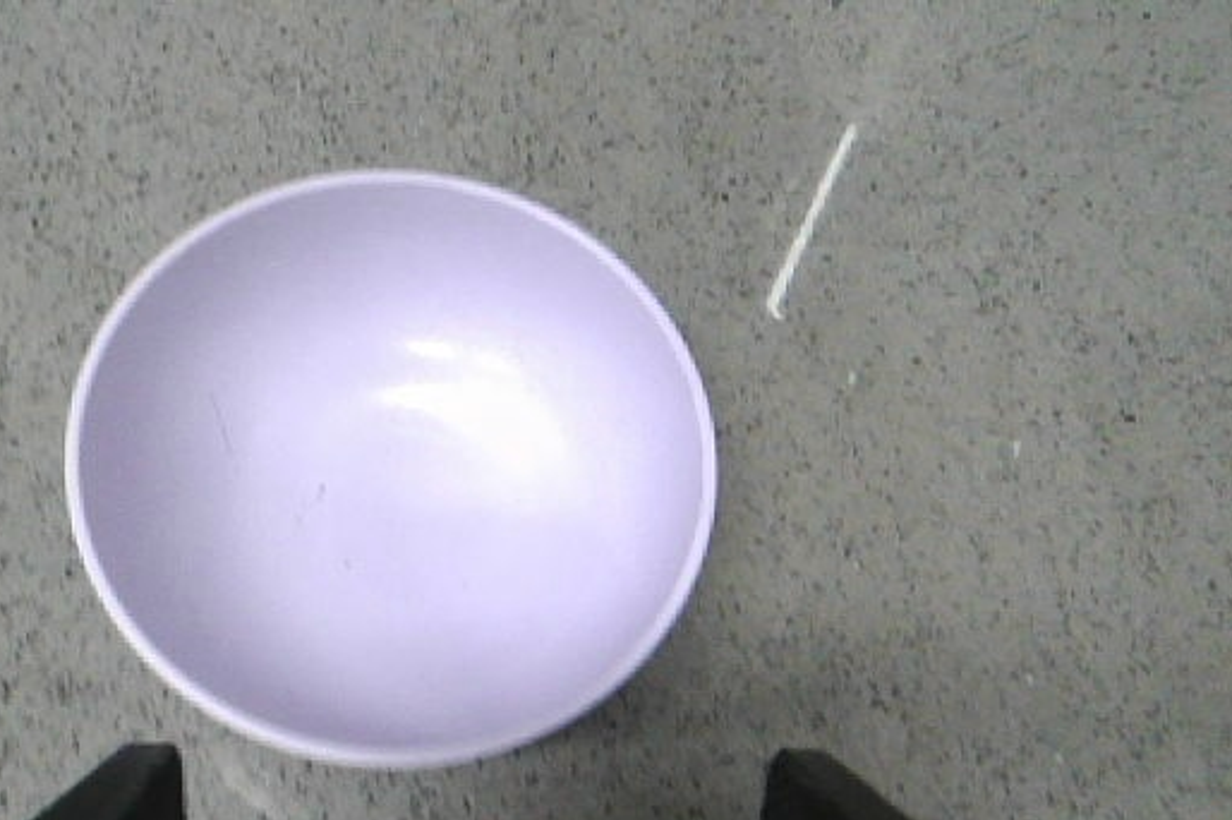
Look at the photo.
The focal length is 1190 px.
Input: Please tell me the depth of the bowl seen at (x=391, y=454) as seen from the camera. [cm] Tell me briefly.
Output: The depth of the bowl seen at (x=391, y=454) is 29.5 centimeters.
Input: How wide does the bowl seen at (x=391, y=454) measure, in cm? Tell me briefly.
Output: The real-world width of the bowl seen at (x=391, y=454) is close to 13.2 centimeters.
